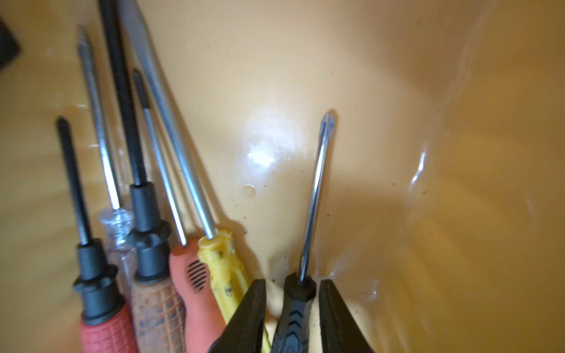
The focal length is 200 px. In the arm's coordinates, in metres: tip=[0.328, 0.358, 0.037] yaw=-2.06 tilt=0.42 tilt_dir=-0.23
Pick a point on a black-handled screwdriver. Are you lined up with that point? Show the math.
Black-handled screwdriver: at (295, 314)
Going straight down, the gripper lands at: (287, 283)
Gap right in the picture ~ 0.004 m
Gap up in the picture ~ -0.012 m
Picture right, in the arm's axes = (cos(yaw), sin(yaw)) = (cos(-2.06), sin(-2.06)) = (-0.470, -0.883)
Picture up, in the arm's axes = (-sin(yaw), cos(yaw)) = (0.883, -0.470)
Move = gap right * picture right + gap up * picture up = 0.004 * (-0.470, -0.883) + (-0.012) * (0.883, -0.470) = (-0.012, 0.002) m
Target = tip + move = (0.328, 0.358) + (-0.012, 0.002) = (0.316, 0.360) m
Length of the move = sqrt((-0.012)**2 + 0.002**2) = 0.012 m
Lined up (within 0.02 m)? 0.012 < 0.02, so yes
